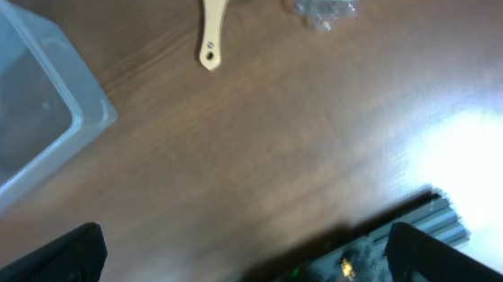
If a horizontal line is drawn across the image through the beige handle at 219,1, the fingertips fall below it.
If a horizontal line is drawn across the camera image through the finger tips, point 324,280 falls below it.
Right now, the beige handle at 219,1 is 32.7 cm from the gripper tips.
